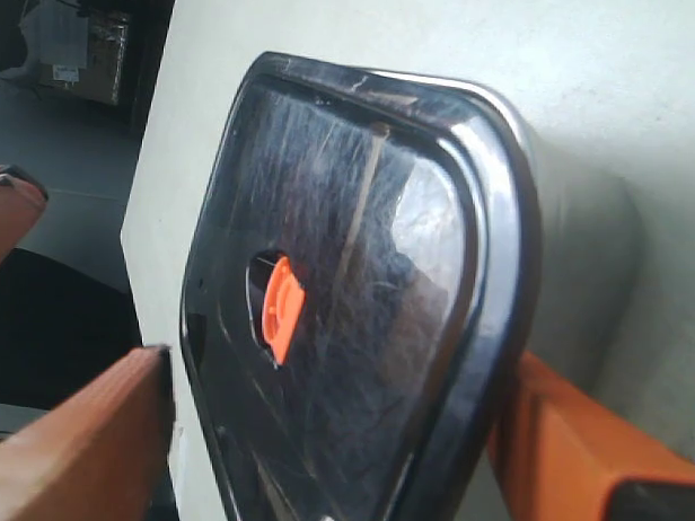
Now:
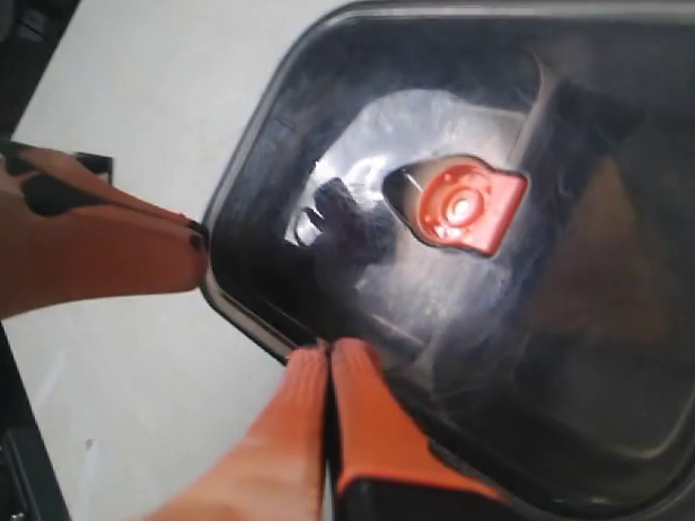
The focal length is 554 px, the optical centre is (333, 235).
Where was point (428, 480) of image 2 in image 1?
on the gripper
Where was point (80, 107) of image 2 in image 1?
[172, 132]
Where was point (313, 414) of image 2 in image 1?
on the gripper
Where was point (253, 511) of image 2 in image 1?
on the gripper
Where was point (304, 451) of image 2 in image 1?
on the gripper
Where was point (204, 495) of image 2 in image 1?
on the gripper
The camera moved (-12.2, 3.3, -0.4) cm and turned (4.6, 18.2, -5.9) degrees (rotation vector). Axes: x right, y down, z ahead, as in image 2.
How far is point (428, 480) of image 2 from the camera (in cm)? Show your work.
Same point in image 1: it moves with the camera, so can't triangulate
Depth by eye ≈ 6.9 cm
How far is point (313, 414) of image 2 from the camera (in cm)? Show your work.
Same point in image 1: it moves with the camera, so can't triangulate
Depth by eye ≈ 8.7 cm
